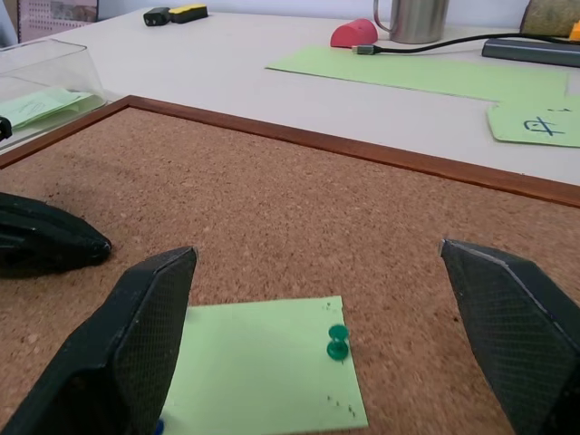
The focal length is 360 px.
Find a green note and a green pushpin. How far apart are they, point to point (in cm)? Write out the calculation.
Green note: pixel (256, 372), depth ≈ 12.4 cm
Green pushpin: pixel (337, 349), depth ≈ 12.5 cm
Gap in the image plane ≈ 2.9 cm
Depth gap = 12.5 - 12.4 = 0.1 cm
Distance = √(gap in the image plane² + depth gap²) = √(2.9² + 0.1²) = 2.9 cm
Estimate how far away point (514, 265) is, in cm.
7.4
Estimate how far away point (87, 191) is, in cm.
22.0
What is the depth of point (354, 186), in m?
0.203
